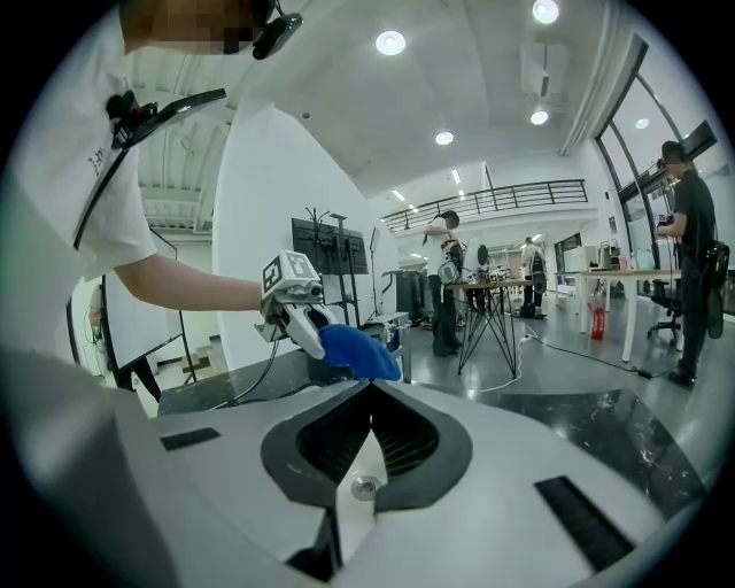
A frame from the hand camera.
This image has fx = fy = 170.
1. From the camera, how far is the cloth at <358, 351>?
about 22cm
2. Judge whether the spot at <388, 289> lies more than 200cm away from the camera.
yes
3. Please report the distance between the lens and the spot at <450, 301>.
about 169cm
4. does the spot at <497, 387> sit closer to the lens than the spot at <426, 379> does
yes
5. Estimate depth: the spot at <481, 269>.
about 118cm
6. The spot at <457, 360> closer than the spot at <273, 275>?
no
